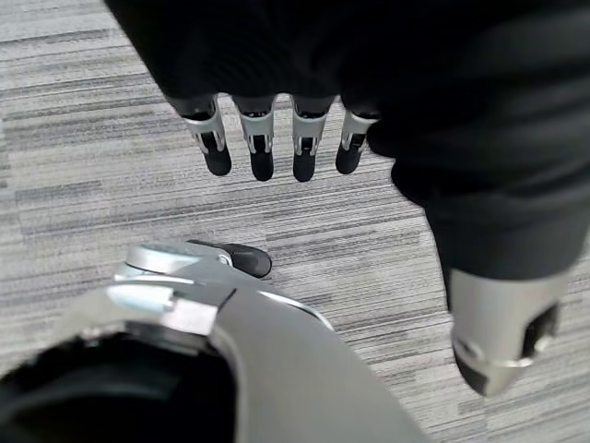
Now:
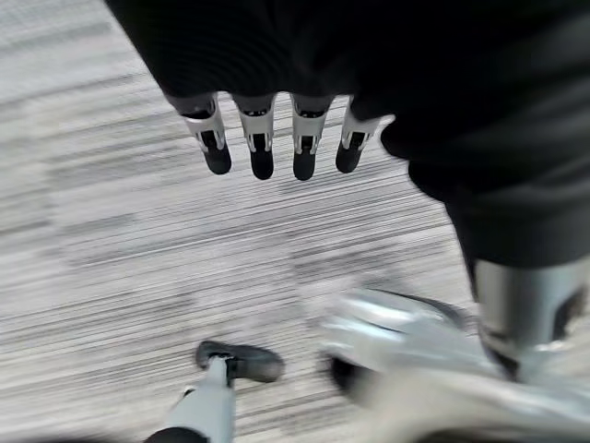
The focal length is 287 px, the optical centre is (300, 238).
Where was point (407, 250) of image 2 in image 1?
[381, 239]
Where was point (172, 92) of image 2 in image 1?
on the gripper
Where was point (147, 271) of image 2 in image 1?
[110, 245]
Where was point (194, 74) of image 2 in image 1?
on the gripper
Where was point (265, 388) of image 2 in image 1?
hidden
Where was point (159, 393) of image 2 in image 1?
hidden
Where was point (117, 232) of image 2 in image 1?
[79, 200]
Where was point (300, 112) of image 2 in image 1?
on the gripper
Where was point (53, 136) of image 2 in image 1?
[12, 88]
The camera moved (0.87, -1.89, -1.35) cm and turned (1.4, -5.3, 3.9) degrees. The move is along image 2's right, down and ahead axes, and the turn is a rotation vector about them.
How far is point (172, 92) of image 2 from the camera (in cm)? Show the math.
In image 1: it moves with the camera, so can't triangulate
Estimated depth ≈ 8.5 cm
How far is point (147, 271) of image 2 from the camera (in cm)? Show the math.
In image 1: (110, 245)
Lens distortion: small
Corrected for the turn = (110, 245) rotated by (-1.4, 5.3, -3.9) degrees = (147, 263)
Shift in y = 263 - 271 = -8 px, too small to triangulate
Estimated depth ≈ 61.9 cm
